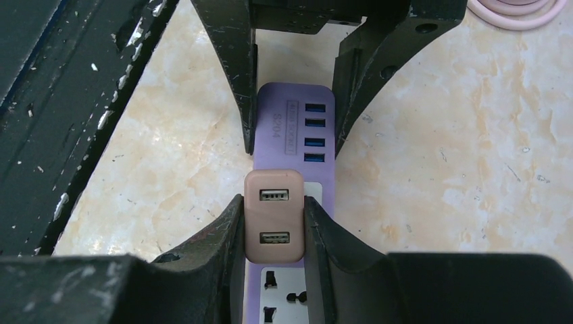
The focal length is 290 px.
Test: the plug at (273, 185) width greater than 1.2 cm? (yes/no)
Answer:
Yes.
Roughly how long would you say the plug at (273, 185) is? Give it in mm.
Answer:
39
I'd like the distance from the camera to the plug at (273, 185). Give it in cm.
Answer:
12.4
